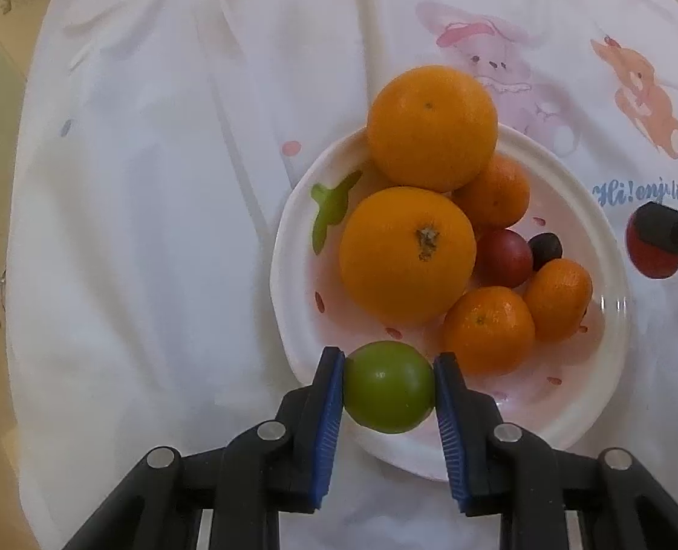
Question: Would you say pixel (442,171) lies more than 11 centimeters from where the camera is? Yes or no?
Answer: Yes

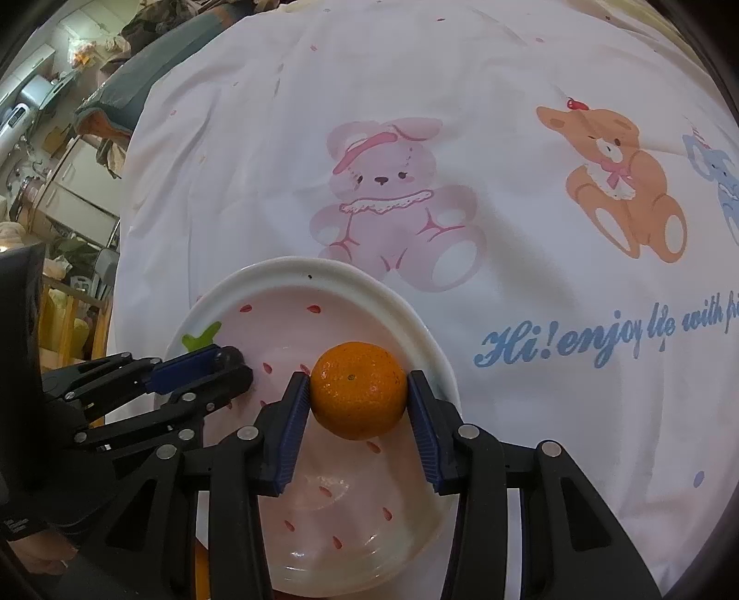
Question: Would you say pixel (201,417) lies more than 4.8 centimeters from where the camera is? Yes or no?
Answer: Yes

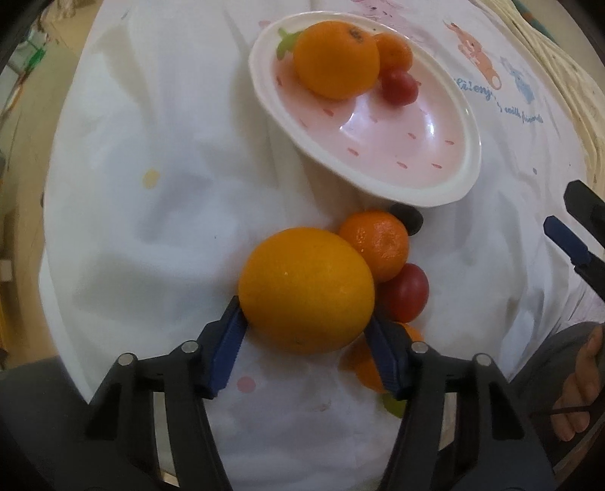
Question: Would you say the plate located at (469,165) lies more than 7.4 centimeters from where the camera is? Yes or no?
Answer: Yes

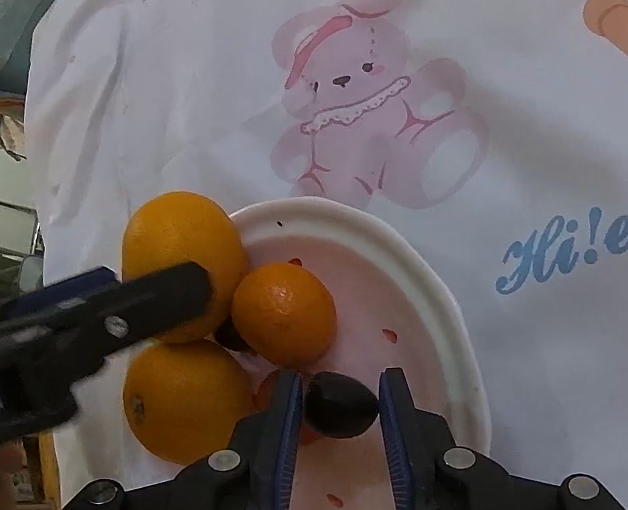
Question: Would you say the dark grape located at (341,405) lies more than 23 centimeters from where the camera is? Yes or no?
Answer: No

